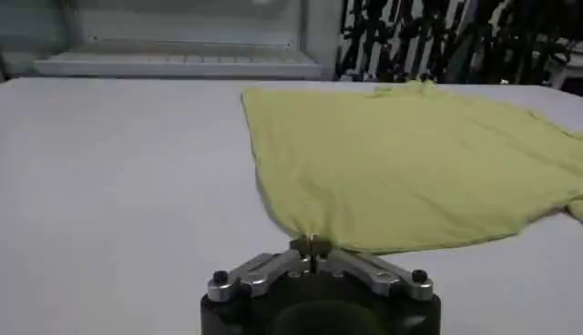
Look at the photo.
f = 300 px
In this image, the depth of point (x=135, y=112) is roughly 43.8 cm.
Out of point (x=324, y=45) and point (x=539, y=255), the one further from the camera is point (x=324, y=45).
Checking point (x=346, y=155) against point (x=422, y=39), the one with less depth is point (x=346, y=155).
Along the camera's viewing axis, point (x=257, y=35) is 131.1 cm out.
